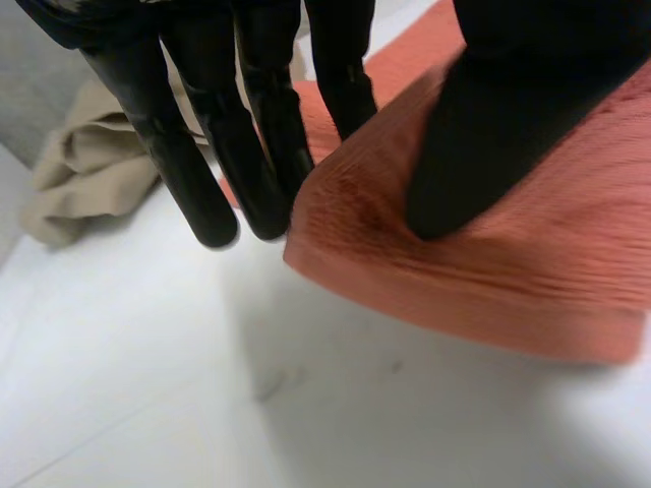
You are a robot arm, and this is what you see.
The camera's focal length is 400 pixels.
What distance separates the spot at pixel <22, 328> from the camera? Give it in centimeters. ~30.0 centimeters
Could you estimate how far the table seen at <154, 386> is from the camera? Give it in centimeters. ~19.6 centimeters
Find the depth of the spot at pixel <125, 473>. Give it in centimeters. ~16.8 centimeters
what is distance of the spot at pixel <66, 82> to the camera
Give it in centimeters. ~56.3 centimeters
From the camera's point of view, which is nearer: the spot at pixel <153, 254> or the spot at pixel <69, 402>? the spot at pixel <69, 402>
